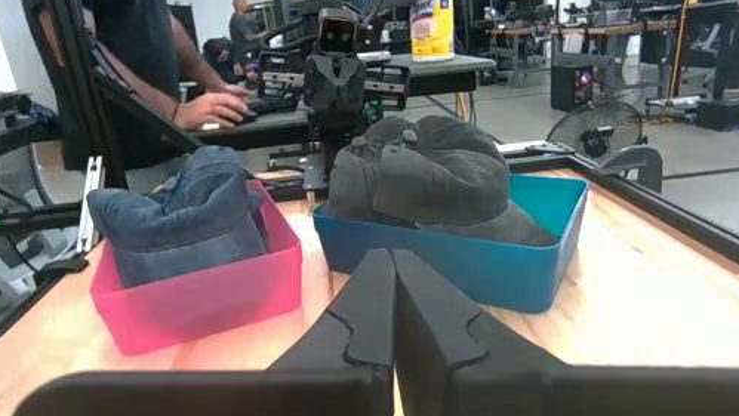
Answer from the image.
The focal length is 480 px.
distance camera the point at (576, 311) 42.7 cm
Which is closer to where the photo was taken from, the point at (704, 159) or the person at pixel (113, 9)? The person at pixel (113, 9)
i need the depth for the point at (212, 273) 41.0 cm
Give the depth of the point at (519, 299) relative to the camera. 42.4 cm
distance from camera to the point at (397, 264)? 9.7 cm
